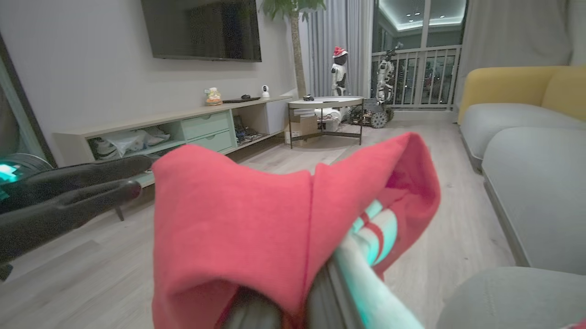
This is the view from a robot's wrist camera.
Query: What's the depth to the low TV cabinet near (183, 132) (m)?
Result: about 1.571m
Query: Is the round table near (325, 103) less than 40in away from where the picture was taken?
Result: no
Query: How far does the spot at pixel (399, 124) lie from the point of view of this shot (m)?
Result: about 3.159m
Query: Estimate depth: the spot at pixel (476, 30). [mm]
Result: about 2642mm
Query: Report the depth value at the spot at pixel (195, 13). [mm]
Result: about 1785mm
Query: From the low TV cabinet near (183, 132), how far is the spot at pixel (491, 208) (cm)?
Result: about 184.9cm
